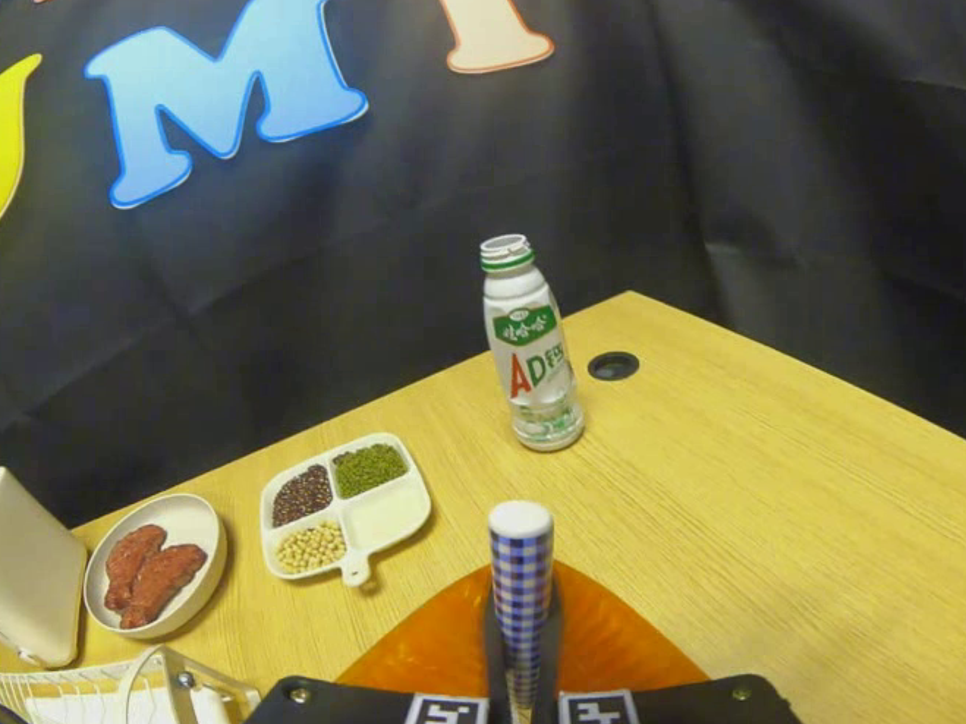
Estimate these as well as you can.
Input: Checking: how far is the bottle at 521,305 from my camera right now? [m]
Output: It's roughly 0.315 metres from the lens.
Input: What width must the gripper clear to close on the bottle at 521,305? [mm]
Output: roughly 51 millimetres
